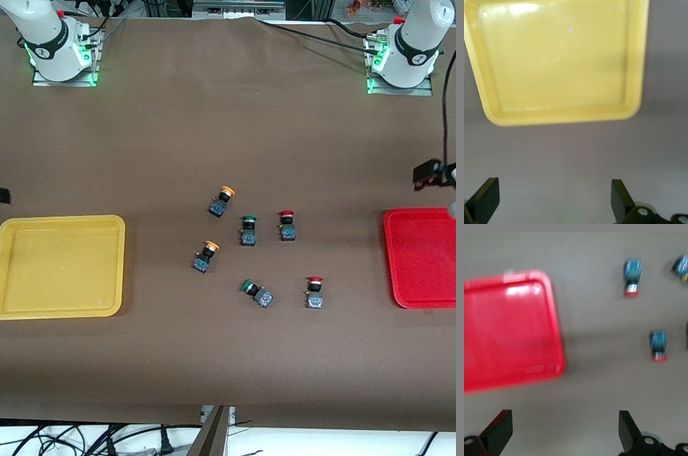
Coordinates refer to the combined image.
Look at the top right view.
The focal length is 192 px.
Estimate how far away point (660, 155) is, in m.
0.48
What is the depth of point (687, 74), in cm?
39.9
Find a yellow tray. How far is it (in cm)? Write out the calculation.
Position in the image: (556, 61)
Edges: (470, 59), (644, 59)
Span in the image = 644 - 470 = 174 px
Real span ~ 33.8 cm
Distance = focal length * real span / span in the image = 192 * 33.8 / 174 = 37.3 cm
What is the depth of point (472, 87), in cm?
42.2
